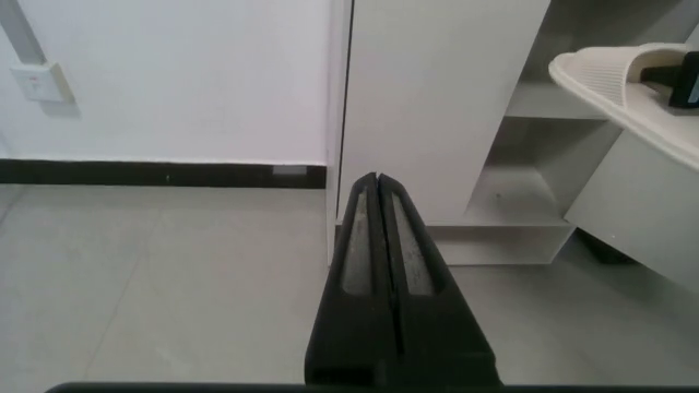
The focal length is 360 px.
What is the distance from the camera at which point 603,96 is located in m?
0.30

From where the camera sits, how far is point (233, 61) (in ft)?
2.11

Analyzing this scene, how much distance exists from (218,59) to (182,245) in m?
0.36

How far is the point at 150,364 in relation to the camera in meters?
0.53

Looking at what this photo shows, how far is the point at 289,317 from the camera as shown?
606 mm

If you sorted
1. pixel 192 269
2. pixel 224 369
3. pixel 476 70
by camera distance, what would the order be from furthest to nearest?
pixel 192 269
pixel 224 369
pixel 476 70

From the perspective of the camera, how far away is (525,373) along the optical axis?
57.9 cm

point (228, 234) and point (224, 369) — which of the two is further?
point (228, 234)

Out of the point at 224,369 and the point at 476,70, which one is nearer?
the point at 476,70

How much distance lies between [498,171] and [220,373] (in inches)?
24.84

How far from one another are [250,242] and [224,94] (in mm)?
293

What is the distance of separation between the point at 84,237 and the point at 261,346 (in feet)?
1.37

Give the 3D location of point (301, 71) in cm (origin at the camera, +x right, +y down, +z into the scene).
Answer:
(-8.1, -24.3, 66.3)

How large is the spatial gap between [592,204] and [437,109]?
1.146ft

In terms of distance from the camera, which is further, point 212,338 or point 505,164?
point 505,164

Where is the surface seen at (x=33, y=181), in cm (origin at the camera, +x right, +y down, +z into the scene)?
(-66.3, -4.1, 74.6)

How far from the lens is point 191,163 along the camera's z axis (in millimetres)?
759

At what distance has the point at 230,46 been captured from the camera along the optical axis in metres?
0.63

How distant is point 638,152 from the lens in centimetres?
51.7

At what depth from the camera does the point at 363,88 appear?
1.453 feet

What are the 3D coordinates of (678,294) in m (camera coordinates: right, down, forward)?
(0.698, 0.195, 0.724)

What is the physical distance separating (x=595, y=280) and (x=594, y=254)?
7.0cm

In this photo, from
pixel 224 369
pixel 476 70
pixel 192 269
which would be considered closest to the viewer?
pixel 476 70
